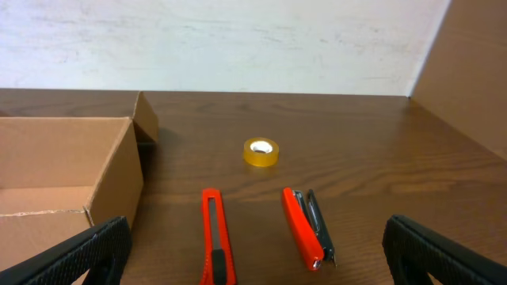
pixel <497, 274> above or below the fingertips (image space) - below
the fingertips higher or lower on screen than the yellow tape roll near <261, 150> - lower
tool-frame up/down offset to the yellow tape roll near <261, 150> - down 11.4 cm
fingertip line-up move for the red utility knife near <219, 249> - left 3.3 cm; down 13.7 cm
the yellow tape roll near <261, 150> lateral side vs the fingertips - right
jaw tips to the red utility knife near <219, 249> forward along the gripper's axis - 11.9 cm
